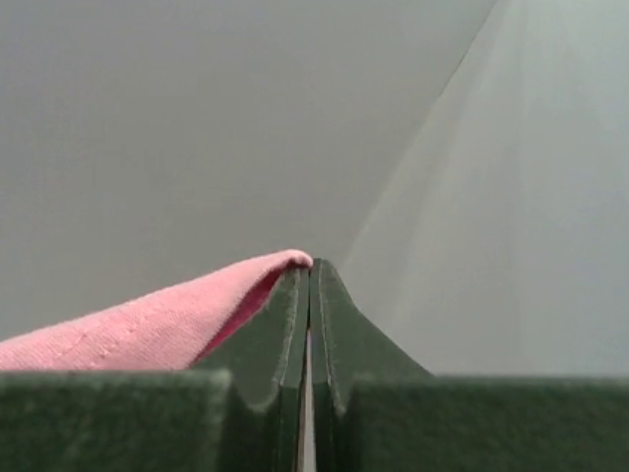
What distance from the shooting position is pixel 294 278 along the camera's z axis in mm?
128

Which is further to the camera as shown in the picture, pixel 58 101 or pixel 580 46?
pixel 58 101

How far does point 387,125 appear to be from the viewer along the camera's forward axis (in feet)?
2.776

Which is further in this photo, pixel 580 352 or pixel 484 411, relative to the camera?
pixel 580 352

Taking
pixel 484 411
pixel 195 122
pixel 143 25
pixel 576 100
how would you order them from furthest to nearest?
pixel 195 122 → pixel 143 25 → pixel 576 100 → pixel 484 411

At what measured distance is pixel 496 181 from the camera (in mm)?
614

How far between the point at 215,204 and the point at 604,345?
575mm

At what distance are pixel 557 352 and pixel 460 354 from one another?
119 millimetres

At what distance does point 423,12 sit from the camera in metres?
0.794

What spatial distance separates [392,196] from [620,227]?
423mm

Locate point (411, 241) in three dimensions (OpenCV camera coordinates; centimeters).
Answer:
(12.2, 0.6, 73.3)

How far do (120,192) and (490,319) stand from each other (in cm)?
54.0

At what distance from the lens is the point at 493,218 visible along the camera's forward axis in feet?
1.937

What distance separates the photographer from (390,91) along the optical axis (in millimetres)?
828

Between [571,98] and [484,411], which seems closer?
[484,411]

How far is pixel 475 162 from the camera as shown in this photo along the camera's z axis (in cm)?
66.8

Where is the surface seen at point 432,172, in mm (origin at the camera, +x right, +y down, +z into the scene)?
(154, -83, 756)

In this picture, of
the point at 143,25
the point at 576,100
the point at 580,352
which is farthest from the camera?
the point at 143,25

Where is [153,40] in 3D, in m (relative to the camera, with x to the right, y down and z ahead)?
(-0.214, -0.259, 0.758)

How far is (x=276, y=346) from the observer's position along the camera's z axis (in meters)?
0.090

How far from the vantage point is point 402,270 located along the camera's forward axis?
724mm

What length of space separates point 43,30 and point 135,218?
0.279m

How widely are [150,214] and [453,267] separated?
0.447 meters
